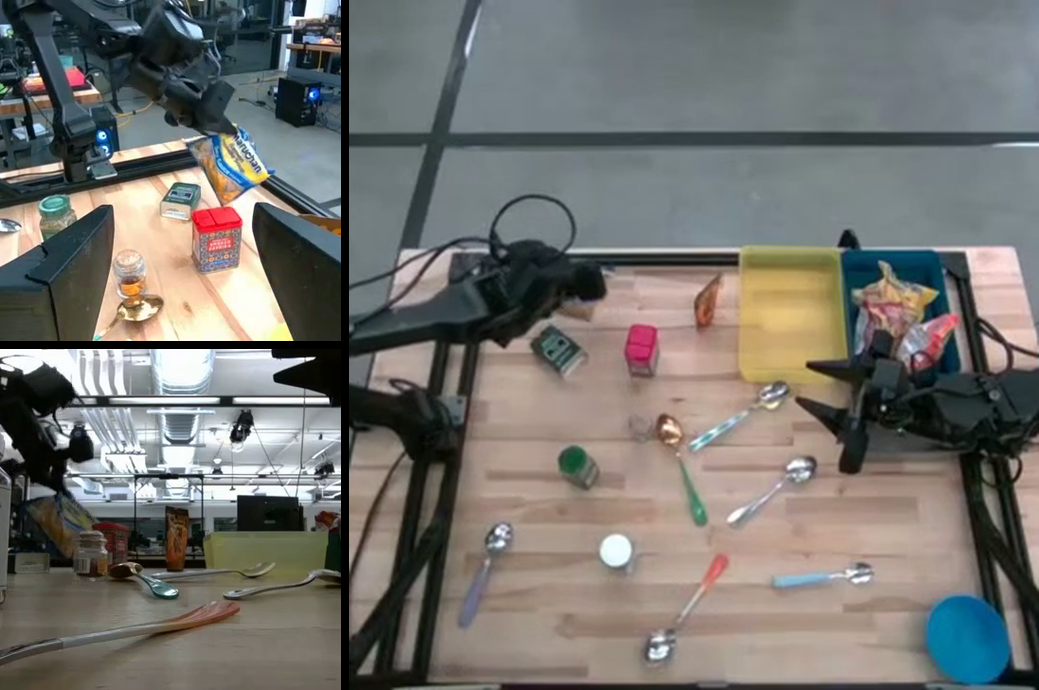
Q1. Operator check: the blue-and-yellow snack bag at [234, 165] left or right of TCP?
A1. right

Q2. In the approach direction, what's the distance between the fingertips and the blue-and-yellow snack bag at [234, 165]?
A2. approximately 372 mm

